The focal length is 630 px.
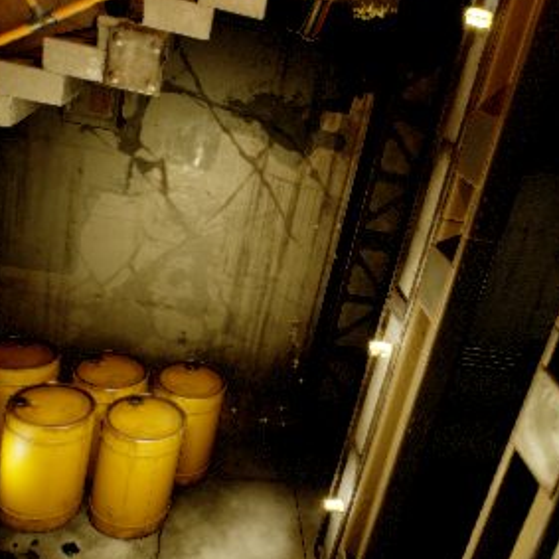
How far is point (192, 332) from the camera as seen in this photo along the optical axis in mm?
8049

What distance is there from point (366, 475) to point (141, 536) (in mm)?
2480

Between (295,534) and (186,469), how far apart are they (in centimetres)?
138

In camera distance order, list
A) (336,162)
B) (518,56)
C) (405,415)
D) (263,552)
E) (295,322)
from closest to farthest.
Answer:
(518,56) → (405,415) → (263,552) → (336,162) → (295,322)

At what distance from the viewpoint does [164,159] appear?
23.4 ft

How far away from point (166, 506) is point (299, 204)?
11.7ft

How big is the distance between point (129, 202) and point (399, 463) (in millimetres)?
4222

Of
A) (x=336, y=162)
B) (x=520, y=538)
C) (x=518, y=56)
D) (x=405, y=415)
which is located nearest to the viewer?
(x=520, y=538)

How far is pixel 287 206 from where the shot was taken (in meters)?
7.48

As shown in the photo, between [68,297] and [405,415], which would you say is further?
[68,297]

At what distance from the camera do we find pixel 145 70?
15.9 ft

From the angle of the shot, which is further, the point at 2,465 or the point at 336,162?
the point at 336,162

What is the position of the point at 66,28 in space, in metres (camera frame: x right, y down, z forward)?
(-2.13, -2.56, 6.52)

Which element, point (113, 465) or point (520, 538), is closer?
point (520, 538)

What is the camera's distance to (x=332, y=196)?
748 cm

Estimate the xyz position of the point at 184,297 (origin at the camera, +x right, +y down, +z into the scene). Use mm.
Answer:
(-1117, 199, 7843)

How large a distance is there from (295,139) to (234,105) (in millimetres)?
777

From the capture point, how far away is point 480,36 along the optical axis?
15.1 ft

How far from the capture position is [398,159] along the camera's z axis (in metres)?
6.81

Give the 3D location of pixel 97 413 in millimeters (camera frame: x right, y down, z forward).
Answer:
(-1840, 1370, 6790)

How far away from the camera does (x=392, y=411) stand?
208 inches

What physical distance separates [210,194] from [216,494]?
340 cm

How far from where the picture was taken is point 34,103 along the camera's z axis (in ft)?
18.3
